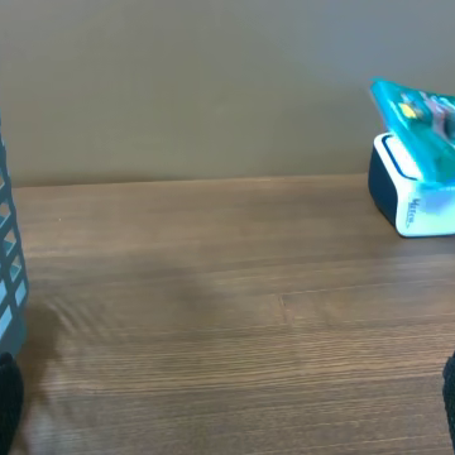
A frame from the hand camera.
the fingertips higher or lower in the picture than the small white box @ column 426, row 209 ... lower
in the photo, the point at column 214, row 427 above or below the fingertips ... below
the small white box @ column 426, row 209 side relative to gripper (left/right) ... right
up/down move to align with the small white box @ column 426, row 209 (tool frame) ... down: 4 in
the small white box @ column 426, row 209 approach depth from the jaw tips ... 14 in
